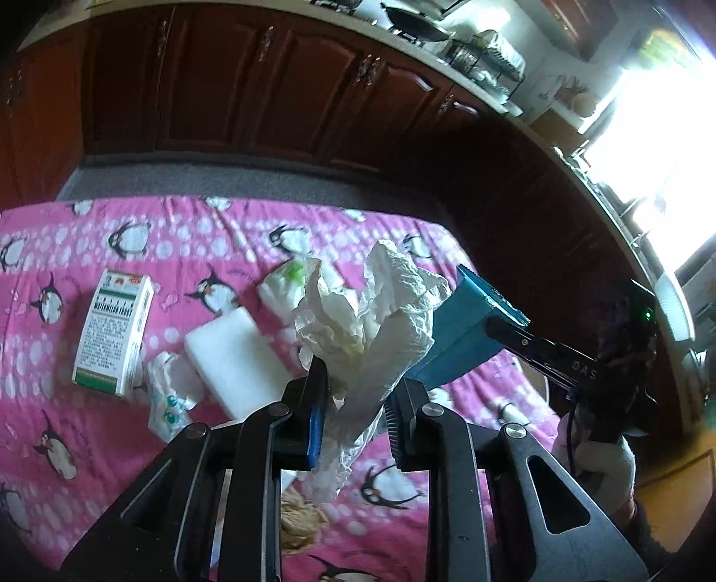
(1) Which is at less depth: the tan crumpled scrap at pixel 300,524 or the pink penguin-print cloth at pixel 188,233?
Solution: Closer: the tan crumpled scrap
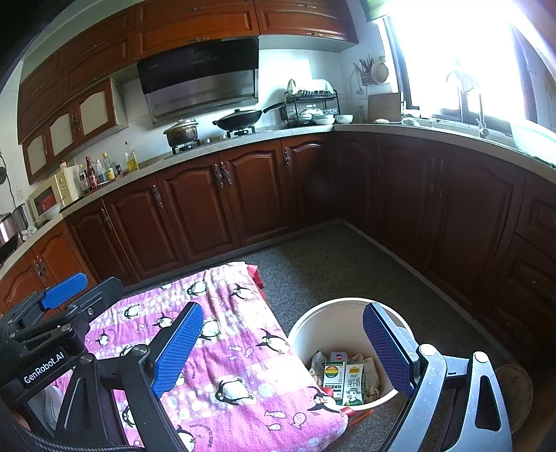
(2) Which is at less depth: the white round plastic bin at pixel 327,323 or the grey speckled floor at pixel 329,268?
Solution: Closer: the white round plastic bin
